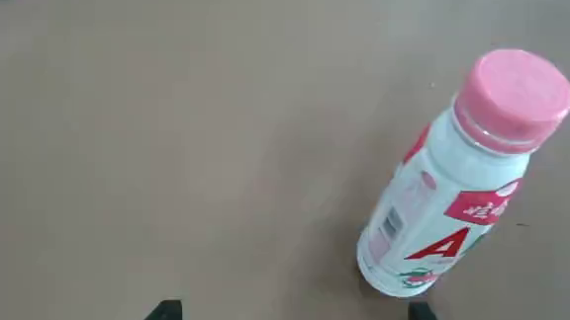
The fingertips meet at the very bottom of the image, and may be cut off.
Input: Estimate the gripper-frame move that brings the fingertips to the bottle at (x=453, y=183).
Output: 6.9 cm to the right, 4.8 cm up and 2.5 cm forward
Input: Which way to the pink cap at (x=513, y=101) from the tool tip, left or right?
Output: right
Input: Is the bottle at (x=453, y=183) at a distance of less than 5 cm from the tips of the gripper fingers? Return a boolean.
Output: false
